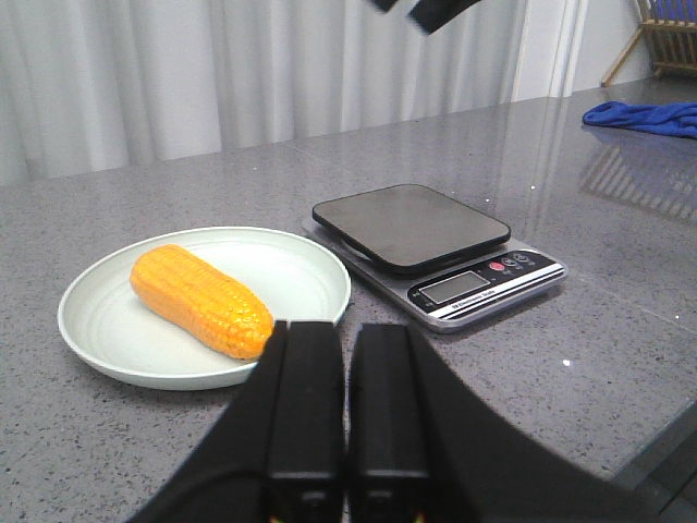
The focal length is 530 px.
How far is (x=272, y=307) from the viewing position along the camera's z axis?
39.2 centimetres

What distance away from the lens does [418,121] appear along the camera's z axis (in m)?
0.96

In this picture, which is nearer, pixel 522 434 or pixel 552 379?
pixel 522 434

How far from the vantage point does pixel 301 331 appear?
107mm

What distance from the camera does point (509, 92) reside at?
1.11 m

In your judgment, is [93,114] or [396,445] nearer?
[396,445]

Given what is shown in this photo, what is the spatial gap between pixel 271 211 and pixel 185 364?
0.27 metres

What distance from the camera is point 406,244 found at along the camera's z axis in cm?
42.8

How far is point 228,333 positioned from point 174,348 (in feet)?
0.16

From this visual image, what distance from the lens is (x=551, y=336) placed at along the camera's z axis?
1.234ft

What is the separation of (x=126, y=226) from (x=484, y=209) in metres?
0.38

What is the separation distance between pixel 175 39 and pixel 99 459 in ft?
1.85

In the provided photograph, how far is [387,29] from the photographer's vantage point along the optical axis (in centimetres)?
89.7

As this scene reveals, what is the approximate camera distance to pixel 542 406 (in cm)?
31.4

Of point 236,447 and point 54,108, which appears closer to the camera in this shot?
point 236,447

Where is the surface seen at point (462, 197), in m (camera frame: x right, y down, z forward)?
(0.131, -0.046, 0.619)

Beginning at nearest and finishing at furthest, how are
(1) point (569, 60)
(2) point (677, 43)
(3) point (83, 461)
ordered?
(3) point (83, 461), (1) point (569, 60), (2) point (677, 43)

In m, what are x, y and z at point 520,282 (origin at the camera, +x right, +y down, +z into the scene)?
(0.129, 0.034, 0.406)

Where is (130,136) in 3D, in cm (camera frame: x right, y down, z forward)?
(-29.3, -13.5, 71.9)

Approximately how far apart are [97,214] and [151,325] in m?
0.25

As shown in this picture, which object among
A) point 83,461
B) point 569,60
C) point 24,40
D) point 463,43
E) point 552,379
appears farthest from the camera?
point 569,60

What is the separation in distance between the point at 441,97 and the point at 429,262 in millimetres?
685

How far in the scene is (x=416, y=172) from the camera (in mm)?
700
